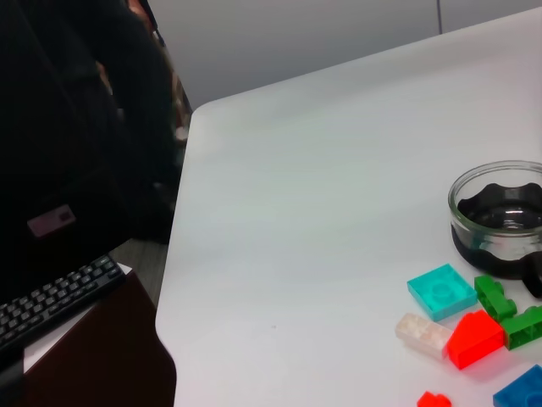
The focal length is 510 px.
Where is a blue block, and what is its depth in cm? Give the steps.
Location: (441, 290)
Edge pixels: (419, 303), (465, 281)
Span in pixels = √((465 − 419)² + (303 − 281)²) = 51 px
Physical span ≈ 3.3 cm
Distance = focal length × physical span ÷ span in pixels = 510 × 3.3 ÷ 51 = 33.0 cm
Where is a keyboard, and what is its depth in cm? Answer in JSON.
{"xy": [35, 314], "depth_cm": 72.6}
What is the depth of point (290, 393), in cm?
31.7
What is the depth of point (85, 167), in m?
0.60
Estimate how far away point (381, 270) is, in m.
0.37
